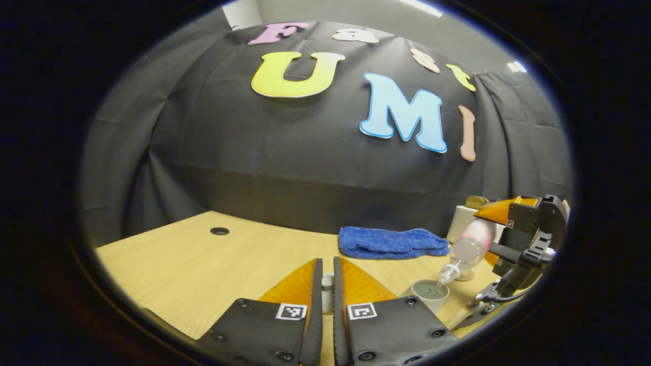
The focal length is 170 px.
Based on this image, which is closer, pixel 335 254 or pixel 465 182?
pixel 335 254

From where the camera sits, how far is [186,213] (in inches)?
18.97

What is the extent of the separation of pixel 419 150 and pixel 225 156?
0.700 metres

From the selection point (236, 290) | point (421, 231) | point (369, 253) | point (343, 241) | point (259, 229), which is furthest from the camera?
point (421, 231)

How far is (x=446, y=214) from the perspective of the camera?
555 mm

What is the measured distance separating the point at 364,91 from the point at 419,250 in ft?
2.154

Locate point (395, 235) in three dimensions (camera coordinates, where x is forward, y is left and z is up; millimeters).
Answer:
(492, -236, -198)

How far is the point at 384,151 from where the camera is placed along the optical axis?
53.7 cm

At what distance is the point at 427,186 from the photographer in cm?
54.8

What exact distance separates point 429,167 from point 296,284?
63.9 centimetres

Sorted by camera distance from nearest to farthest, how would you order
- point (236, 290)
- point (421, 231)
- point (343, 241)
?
point (236, 290) < point (343, 241) < point (421, 231)

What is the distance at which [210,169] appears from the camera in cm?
49.4

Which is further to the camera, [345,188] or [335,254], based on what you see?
[345,188]

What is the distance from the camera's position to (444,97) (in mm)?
533

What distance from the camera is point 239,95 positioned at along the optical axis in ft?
1.559

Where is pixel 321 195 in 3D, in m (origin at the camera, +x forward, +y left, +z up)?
(0.534, 0.013, -0.045)

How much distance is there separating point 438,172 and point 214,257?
30.48 inches

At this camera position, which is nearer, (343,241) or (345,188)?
(343,241)

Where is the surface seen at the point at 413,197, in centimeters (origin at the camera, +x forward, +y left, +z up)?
(55.0, -32.9, -6.0)

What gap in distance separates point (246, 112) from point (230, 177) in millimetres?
267

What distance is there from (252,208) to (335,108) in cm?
48.9

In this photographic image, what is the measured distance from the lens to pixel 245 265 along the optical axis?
10.25 inches

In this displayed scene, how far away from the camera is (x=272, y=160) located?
1.679 ft
